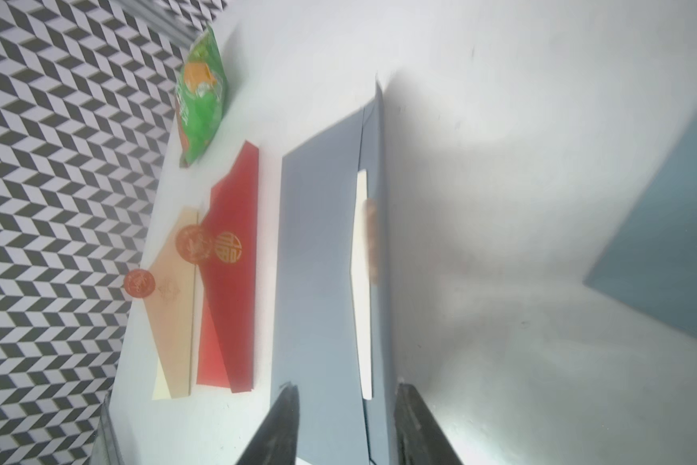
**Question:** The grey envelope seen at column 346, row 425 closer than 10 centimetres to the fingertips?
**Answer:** Yes.

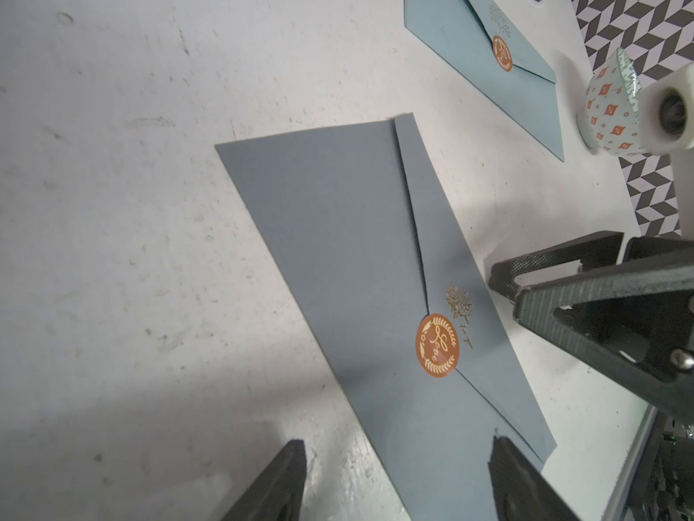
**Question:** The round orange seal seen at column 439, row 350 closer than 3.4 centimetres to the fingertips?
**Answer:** No.

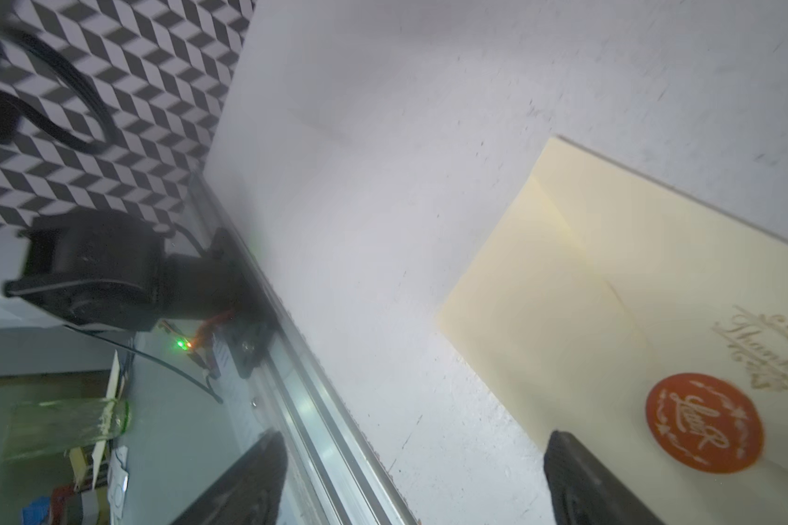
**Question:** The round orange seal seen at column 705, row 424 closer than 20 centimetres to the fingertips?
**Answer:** Yes.

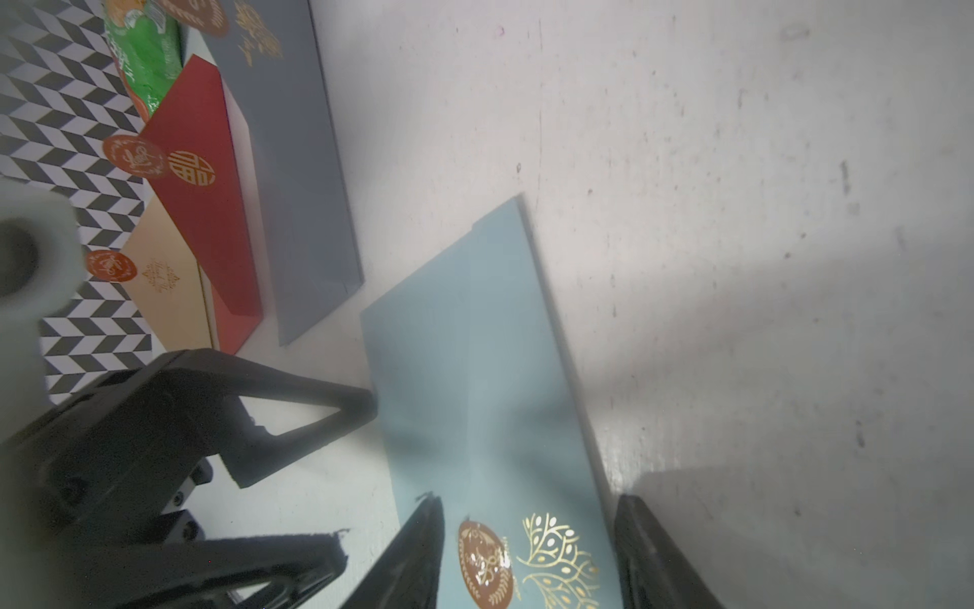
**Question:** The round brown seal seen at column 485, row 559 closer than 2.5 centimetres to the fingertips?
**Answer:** No.

